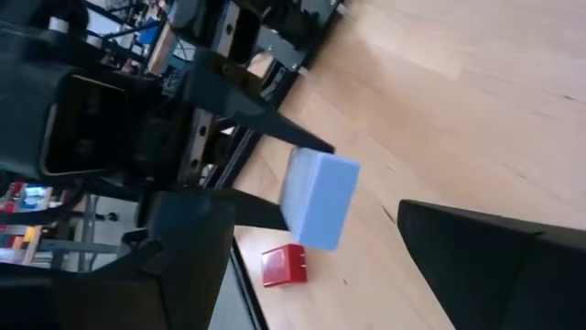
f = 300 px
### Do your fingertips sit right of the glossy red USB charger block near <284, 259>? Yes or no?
Yes.

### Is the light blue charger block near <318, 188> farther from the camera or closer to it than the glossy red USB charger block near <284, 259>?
Closer.

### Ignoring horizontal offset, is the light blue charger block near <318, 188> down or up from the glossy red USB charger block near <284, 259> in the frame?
Up.

